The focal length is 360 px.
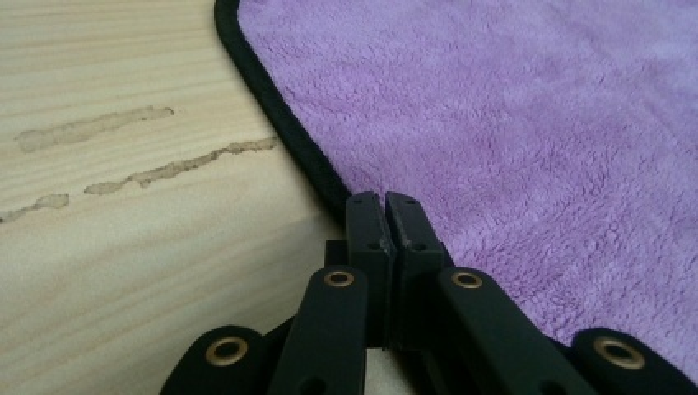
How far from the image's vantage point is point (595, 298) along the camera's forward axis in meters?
0.13

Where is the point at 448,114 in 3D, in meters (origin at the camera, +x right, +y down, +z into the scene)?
(0.045, -0.037, 0.160)

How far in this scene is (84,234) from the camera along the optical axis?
0.338ft

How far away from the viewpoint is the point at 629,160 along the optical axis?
0.17 meters

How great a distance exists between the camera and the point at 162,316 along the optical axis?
0.321 feet

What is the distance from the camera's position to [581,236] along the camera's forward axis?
146mm

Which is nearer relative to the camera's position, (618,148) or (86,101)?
(86,101)

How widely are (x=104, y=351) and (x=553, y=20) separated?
26.8 centimetres

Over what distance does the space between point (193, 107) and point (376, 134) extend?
0.07 meters

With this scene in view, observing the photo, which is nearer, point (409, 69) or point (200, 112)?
point (200, 112)

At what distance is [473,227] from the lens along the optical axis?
0.14m

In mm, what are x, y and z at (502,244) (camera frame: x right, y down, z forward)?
(58, 18, 135)

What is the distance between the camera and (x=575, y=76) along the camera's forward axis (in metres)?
0.19

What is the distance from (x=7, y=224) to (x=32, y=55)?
6.6cm

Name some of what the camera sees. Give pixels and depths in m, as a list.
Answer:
- cloth (534, 124): 0.170 m

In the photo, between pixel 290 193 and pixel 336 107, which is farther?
pixel 336 107

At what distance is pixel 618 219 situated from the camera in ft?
0.51

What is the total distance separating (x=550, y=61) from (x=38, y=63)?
231 millimetres
